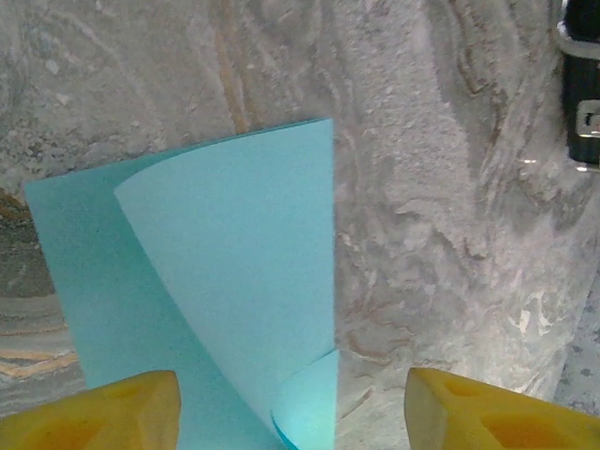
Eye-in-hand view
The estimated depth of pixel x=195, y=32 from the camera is 11.3 cm.
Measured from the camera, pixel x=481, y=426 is 6.7 cm away.
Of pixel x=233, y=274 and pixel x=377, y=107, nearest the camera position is pixel x=233, y=274.
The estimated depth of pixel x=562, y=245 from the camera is 40.9 cm.
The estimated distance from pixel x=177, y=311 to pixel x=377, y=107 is 10.8 cm.
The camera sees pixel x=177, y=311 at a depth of 13.2 cm.
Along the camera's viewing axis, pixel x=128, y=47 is 10.3 cm out.
